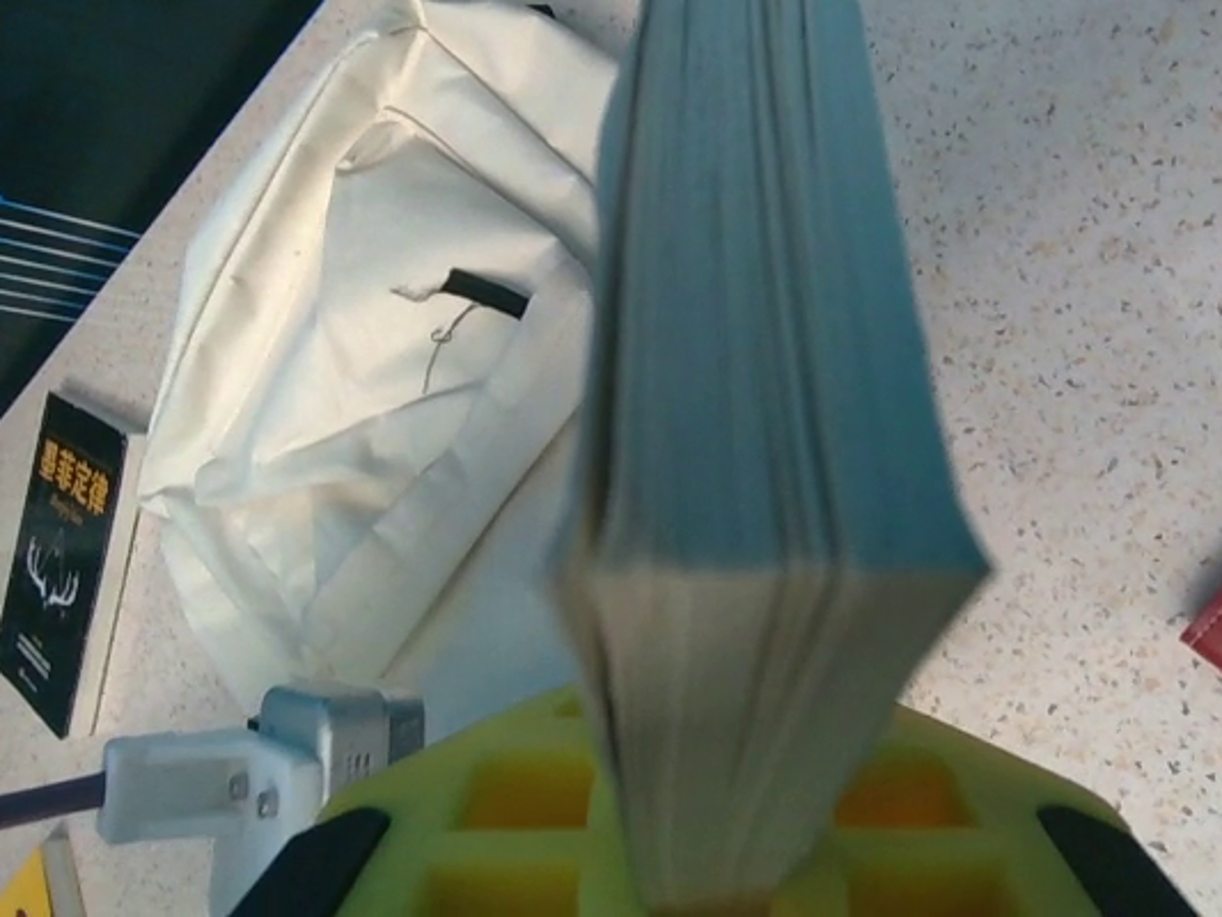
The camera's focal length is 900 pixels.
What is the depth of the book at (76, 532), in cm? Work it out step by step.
Real size ≈ 21.3 cm
Edges: (39, 716), (100, 415)
Size in pixels = sqrt((100 - 39)^2 + (716 - 415)^2) = 307 px
Depth = focal length * real size / size in pixels = 900 * 21.3 / 307 = 62.4 cm
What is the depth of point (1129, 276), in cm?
27.2
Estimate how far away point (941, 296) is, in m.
0.30
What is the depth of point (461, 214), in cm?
36.5
